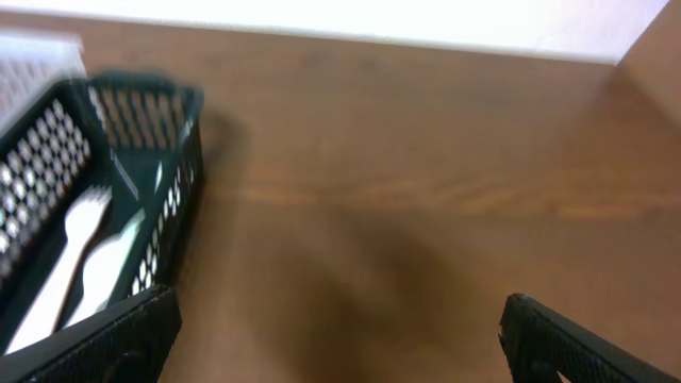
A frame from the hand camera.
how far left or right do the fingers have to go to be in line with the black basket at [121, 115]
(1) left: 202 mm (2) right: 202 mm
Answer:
1
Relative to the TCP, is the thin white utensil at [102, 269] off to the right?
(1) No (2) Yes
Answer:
1
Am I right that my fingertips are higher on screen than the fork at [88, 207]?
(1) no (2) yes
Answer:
1
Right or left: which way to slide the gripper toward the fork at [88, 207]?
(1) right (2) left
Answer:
2
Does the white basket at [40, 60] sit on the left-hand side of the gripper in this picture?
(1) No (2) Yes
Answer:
2
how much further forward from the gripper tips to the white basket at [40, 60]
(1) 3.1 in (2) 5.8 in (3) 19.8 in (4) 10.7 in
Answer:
4
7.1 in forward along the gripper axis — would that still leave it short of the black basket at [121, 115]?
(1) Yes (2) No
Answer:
1
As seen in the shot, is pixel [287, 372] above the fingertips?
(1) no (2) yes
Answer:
1
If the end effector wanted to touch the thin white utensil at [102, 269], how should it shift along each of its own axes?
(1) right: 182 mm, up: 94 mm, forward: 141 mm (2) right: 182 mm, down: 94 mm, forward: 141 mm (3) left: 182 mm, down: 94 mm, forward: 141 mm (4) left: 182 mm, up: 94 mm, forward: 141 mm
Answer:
3
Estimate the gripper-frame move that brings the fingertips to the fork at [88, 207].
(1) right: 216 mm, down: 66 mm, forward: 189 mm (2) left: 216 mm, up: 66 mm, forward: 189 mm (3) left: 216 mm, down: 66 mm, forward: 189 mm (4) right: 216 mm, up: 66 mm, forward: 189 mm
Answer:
3
